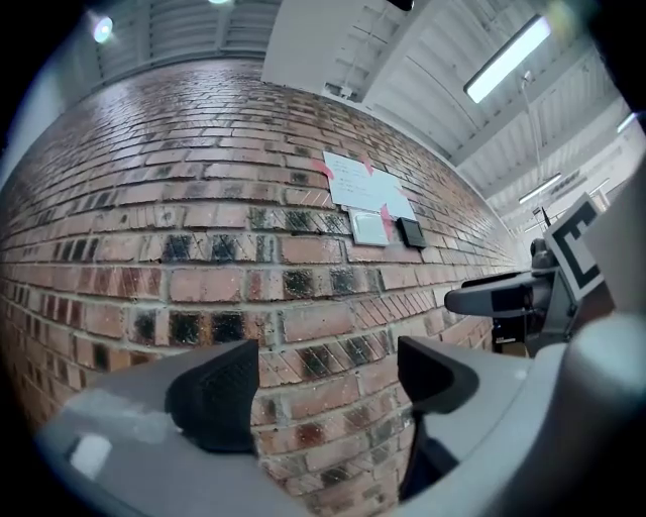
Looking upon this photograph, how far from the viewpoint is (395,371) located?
242mm

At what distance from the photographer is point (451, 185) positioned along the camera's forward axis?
890mm

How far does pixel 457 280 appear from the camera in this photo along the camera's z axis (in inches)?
17.03

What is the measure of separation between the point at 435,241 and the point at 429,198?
0.838 feet

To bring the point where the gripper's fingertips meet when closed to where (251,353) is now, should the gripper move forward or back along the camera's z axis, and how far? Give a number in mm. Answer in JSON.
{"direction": "back", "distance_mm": 39}

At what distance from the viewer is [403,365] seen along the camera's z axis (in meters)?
0.07

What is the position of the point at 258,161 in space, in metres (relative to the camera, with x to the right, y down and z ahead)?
(-0.161, -0.239, 0.297)

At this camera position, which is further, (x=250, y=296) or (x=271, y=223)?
(x=271, y=223)

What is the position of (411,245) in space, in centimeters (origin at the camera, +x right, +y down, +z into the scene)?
(21.4, -4.7, 36.8)

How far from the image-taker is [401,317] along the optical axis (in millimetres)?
289

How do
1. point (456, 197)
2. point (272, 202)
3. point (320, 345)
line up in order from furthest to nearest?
point (456, 197), point (272, 202), point (320, 345)

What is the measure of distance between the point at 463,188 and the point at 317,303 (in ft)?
5.86

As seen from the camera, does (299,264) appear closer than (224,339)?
No

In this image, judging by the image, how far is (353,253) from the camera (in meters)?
0.30

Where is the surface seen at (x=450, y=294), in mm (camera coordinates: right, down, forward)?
(131, 33, 137)

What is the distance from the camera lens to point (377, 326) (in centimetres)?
26.2

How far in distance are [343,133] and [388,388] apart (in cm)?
79.7

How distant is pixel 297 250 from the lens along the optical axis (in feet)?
0.84

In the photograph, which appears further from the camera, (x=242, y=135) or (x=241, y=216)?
(x=242, y=135)

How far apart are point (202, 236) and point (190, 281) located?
74 mm

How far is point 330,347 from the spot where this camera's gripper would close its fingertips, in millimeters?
133

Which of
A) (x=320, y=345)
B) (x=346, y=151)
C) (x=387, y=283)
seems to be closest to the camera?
(x=320, y=345)

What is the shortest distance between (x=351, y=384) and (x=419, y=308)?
0.729ft

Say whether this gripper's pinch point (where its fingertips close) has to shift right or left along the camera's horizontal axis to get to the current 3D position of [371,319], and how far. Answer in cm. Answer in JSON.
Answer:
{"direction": "right", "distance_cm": 7.0}

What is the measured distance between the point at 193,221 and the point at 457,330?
681 millimetres

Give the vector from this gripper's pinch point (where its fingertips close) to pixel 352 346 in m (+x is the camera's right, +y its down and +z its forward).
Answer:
(0.031, 0.083, 0.122)

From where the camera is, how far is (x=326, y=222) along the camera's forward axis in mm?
301
